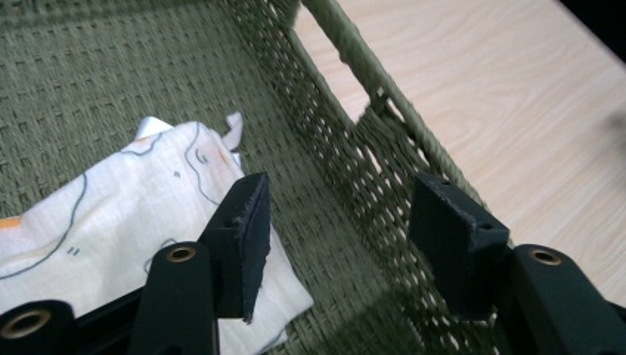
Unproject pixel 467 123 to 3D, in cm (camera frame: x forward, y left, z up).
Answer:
(32.9, -15.9, 5.6)

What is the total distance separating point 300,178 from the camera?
0.25 m

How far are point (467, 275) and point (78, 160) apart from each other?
0.24m

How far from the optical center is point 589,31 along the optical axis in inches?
19.11

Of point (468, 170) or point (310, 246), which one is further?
point (468, 170)

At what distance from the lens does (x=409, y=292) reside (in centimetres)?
21.1

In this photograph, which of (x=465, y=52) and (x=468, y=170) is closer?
(x=468, y=170)

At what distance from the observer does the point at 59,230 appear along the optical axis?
18.1cm

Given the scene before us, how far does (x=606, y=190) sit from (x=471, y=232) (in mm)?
389

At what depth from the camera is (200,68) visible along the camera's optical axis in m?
0.27

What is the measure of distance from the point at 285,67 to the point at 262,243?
0.18 meters

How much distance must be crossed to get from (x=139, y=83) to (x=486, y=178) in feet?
1.03

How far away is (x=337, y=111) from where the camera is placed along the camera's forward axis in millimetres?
202

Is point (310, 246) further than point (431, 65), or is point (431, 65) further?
point (431, 65)

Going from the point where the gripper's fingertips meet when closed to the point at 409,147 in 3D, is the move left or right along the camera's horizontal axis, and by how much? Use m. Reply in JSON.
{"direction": "right", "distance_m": 0.038}

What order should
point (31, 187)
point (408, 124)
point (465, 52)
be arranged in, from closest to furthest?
point (408, 124), point (31, 187), point (465, 52)

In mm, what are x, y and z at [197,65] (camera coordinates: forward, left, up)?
(267, 97, 94)

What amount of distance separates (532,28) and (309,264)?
1.522 ft

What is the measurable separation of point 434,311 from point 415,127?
0.384 ft

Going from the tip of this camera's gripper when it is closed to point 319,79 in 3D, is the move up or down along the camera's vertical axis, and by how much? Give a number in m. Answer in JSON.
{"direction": "up", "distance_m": 0.071}

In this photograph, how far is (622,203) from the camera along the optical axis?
1.113 ft

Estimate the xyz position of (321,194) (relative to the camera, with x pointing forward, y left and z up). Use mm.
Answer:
(248, -6, -13)

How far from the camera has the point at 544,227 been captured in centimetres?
29.7

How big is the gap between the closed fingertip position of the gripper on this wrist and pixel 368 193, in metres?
0.10

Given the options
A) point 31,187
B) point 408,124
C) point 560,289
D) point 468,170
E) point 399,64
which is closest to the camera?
point 560,289

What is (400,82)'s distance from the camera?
32.7cm

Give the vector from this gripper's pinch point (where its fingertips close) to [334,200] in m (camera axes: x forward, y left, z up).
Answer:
(0.135, -0.007, -0.010)
